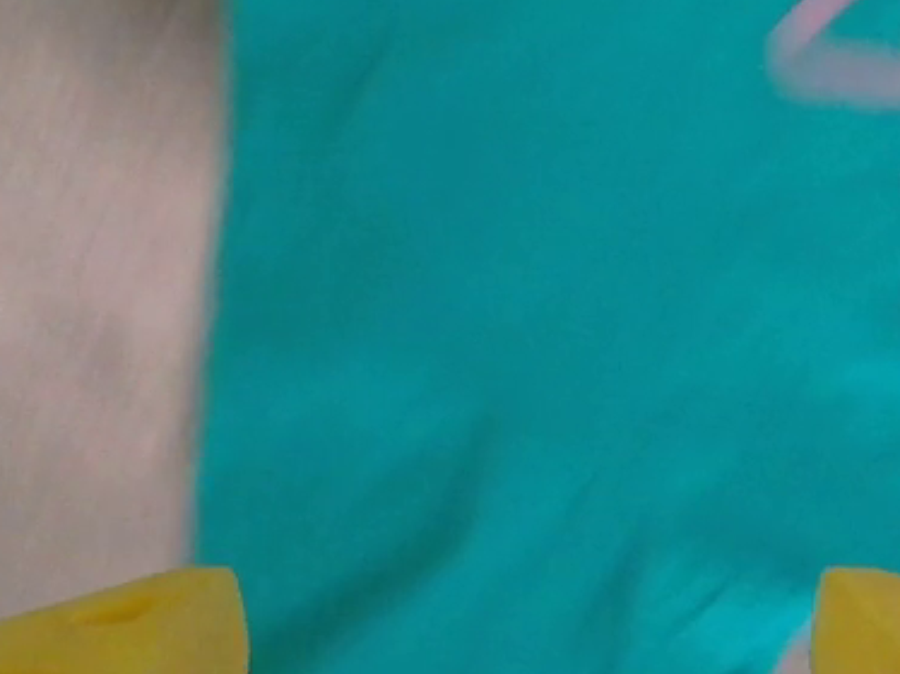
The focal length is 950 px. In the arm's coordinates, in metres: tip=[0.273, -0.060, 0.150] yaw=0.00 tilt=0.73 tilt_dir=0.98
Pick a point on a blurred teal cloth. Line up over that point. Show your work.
Blurred teal cloth: pixel (576, 290)
Spot straight below the gripper: (261, 494)
Error right in the picture ≈ 0.079 m
Error up in the picture ≈ 0.050 m
Picture right, in the arm's axes = (cos(yaw), sin(yaw)) = (cos(0.00), sin(0.00)) = (1.000, 0.000)
Picture up, in the arm's axes = (-sin(yaw), cos(yaw)) = (0.000, 1.000)
Move = error right × picture right + error up × picture up = 0.079 × (1.000, 0.000) + 0.050 × (0.000, 1.000) = (0.079, 0.050) m
Target = tip + move = (0.273, -0.060) + (0.079, 0.050) = (0.352, -0.010) m
Distance to move = √(0.079² + 0.050²) = 0.093 m
Lined up before moving (within 0.02 m)? 0.093 ≥ 0.02, so no
